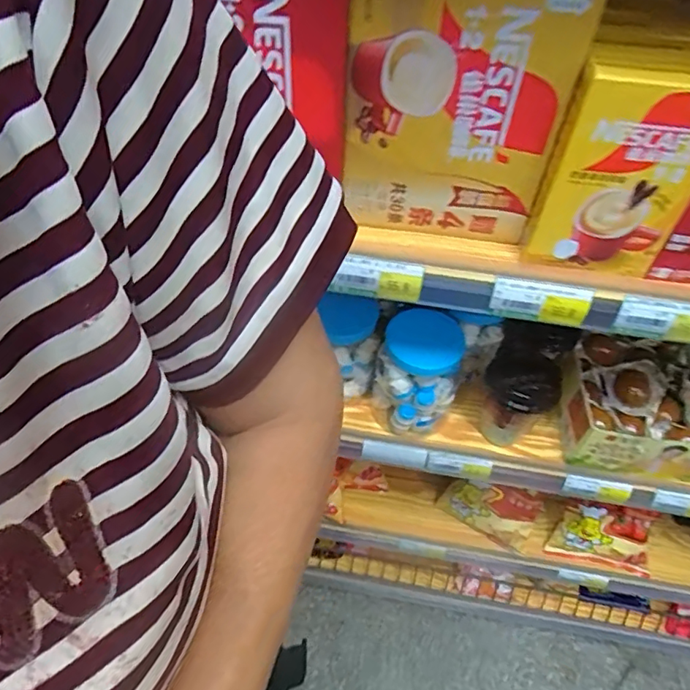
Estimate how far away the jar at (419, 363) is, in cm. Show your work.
Endpoints: (429, 308), (402, 433)
True size ≈ 15.4 cm
Apparent size = √((429 − 402)² + (433 − 308)²) = 128 px
Focal length ≈ 540 px
Depth = focal length × true size ÷ apparent size = 540 × 15.4 ÷ 128 = 65.0 cm
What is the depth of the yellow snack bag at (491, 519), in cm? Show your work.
Endpoints: (449, 485), (532, 528)
True size ≈ 15.5 cm
Apparent size = √((532 − 449)² + (528 − 485)²) = 93 px
Depth = focal length × true size ÷ apparent size = 540 × 15.5 ÷ 93 = 90.0 cm
